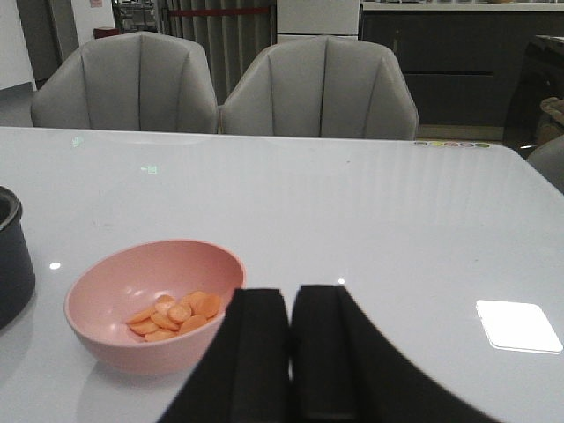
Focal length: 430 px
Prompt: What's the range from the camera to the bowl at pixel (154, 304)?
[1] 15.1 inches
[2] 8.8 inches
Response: 1

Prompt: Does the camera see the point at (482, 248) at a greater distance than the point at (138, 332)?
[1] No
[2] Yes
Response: 2

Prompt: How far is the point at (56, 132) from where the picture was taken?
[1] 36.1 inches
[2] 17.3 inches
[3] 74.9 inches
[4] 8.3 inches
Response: 1

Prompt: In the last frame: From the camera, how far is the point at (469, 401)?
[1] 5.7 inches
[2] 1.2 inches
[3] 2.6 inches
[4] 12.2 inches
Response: 4

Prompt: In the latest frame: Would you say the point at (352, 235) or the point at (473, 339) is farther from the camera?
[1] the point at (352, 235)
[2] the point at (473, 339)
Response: 1

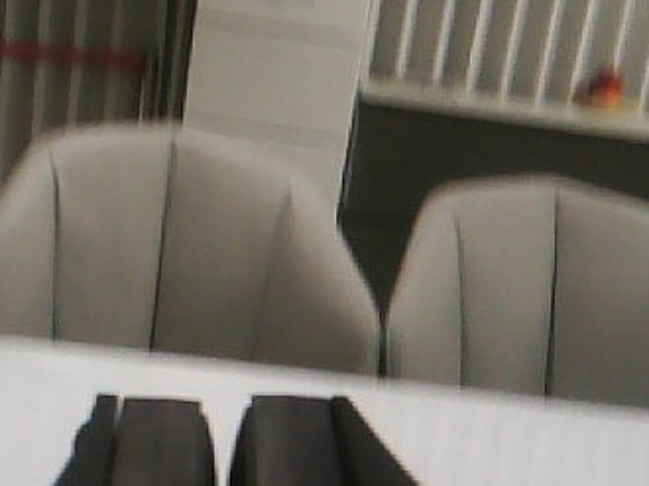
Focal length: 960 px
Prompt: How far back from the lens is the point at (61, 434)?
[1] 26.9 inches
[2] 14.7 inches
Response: 1

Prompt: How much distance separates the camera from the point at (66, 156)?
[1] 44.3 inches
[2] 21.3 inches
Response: 1

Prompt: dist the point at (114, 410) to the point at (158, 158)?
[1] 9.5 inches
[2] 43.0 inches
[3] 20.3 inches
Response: 2

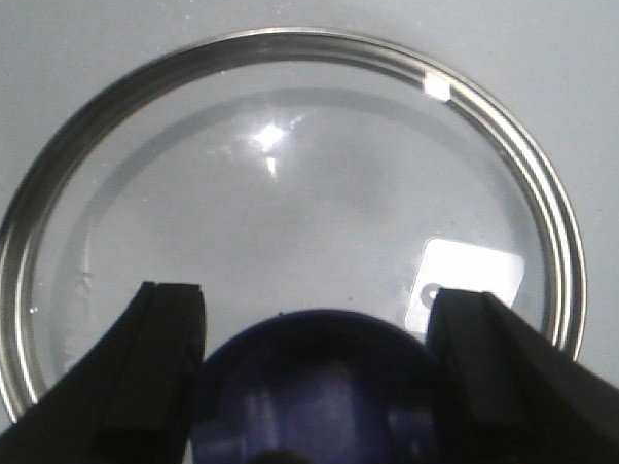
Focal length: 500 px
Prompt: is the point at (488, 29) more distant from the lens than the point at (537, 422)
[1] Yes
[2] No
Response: 1

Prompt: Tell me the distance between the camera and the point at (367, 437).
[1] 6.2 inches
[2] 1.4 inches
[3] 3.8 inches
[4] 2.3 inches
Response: 3

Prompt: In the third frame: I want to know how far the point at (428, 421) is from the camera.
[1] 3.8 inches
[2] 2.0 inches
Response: 1

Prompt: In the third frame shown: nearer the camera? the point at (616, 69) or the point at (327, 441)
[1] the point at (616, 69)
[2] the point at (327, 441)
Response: 2

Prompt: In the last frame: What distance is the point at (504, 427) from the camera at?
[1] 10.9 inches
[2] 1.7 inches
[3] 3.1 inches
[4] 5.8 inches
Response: 3

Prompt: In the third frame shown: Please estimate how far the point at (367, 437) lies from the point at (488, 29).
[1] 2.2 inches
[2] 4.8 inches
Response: 2

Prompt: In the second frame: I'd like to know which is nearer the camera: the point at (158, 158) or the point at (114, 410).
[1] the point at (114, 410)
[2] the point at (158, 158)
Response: 1

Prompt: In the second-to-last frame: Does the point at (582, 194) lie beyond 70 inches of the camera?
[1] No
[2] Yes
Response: 1

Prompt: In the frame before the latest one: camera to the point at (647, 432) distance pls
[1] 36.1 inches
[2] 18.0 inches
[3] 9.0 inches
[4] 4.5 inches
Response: 1

